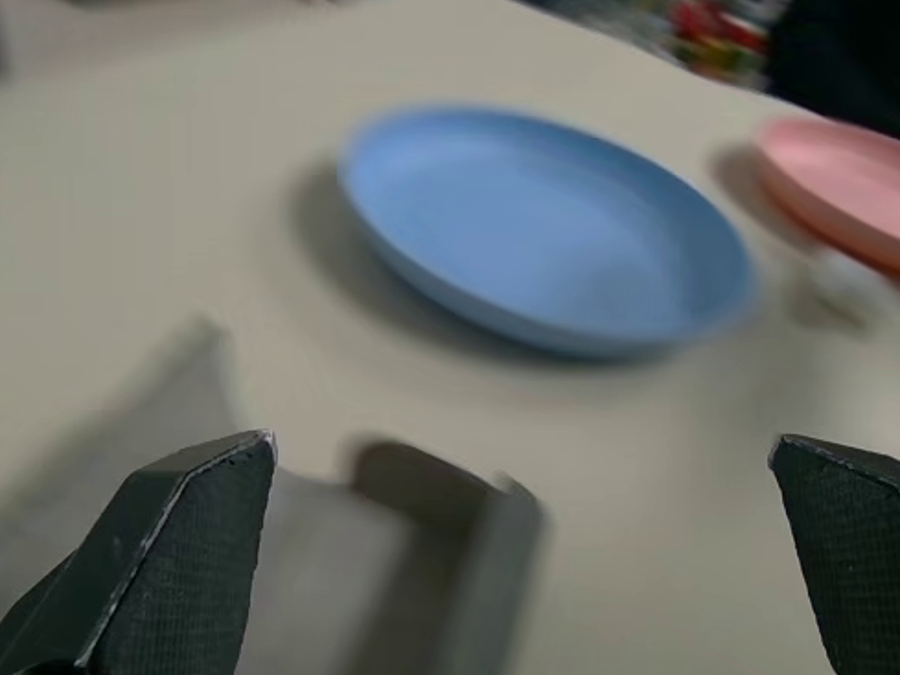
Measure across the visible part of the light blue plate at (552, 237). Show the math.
Physical size ≈ 17.9 cm
Edge pixels: (343, 167), (750, 303)
Size in pixels = √((750 - 343)² + (303 - 167)²) = 429 px
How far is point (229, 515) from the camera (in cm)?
8.6
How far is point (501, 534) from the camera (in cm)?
20.0
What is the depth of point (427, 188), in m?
0.340
